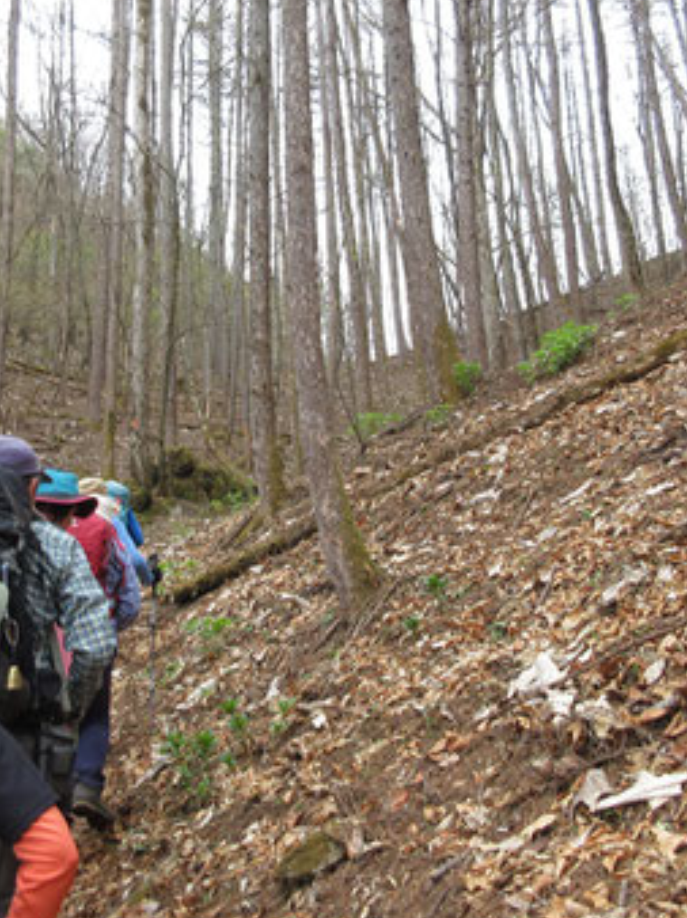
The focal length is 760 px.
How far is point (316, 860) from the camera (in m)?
3.191
